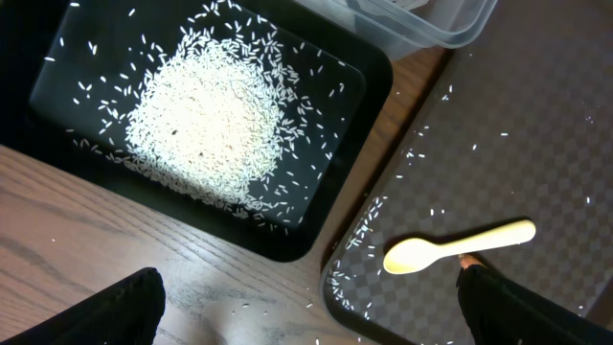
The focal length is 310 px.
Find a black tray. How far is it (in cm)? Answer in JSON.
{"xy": [33, 133], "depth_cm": 24.8}
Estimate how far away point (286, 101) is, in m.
0.273
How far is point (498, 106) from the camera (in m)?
0.294
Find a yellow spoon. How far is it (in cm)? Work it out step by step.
Position in the image: (414, 254)
Edges: (383, 263), (532, 222)
Span in pixels = √((532 − 383)² + (263 − 222)²) = 155 px
Real span ≈ 15.2 cm
Distance from the camera = focal length × real span / span in pixels = 310 × 15.2 / 155 = 30.4 cm
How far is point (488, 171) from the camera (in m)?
0.300
